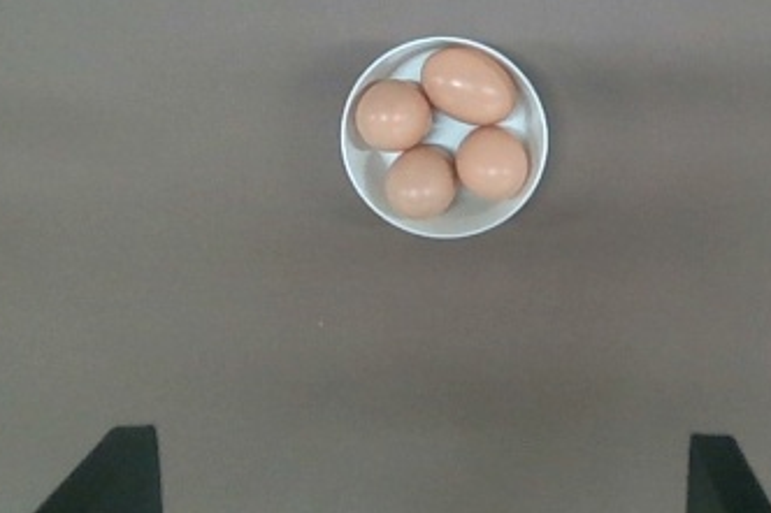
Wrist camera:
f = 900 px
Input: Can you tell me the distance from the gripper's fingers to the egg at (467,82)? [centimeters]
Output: 35.7 cm
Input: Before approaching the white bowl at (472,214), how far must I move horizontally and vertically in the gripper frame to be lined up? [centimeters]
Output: right 0.3 cm; down 3.6 cm
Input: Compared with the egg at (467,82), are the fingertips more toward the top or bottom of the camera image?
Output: bottom
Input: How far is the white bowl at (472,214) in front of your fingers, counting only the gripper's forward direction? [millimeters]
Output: 371 mm
